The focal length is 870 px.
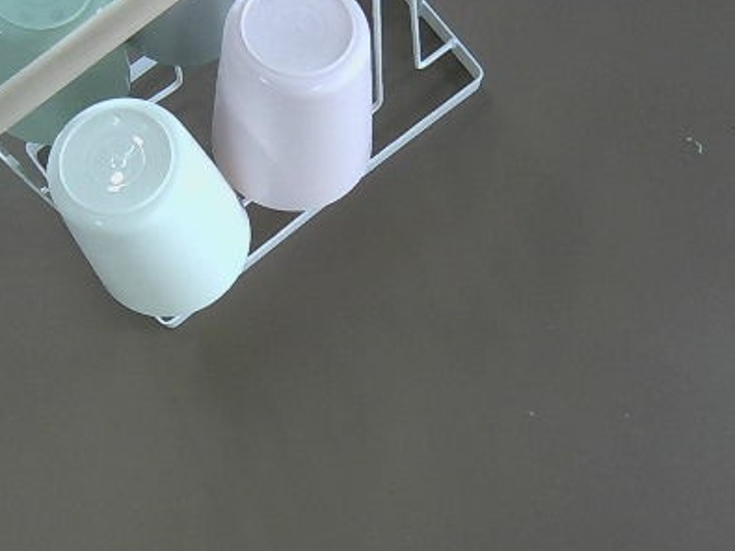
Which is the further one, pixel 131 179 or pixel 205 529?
pixel 205 529

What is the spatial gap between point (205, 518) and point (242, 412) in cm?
6.0

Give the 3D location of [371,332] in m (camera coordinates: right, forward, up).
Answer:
(0.002, 0.477, -0.031)

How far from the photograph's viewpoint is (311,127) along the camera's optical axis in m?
0.350

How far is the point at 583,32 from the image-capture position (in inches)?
20.22

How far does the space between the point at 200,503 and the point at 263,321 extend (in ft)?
0.344

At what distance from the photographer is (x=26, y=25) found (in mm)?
332

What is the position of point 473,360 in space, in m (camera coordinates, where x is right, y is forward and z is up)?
(0.058, 0.476, -0.047)

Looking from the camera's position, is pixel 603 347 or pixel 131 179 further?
pixel 603 347

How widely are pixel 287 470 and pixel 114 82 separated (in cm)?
21.6

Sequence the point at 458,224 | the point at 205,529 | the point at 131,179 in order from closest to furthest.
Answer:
the point at 131,179, the point at 205,529, the point at 458,224

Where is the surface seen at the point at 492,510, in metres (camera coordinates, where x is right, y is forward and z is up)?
(0.067, 0.461, -0.126)

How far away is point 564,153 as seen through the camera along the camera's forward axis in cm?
50.0

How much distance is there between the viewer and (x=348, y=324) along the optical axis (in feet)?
1.565

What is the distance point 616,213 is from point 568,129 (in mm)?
55

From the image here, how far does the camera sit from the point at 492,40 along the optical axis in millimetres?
511

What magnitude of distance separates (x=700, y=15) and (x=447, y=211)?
0.186 m

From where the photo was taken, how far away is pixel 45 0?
0.336 meters

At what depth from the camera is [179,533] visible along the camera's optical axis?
1.483 feet

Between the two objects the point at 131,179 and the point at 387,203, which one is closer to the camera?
the point at 131,179

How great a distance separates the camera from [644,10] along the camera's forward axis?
1.697 ft

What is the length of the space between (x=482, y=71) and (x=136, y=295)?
241mm

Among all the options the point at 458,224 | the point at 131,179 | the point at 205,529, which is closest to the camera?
the point at 131,179
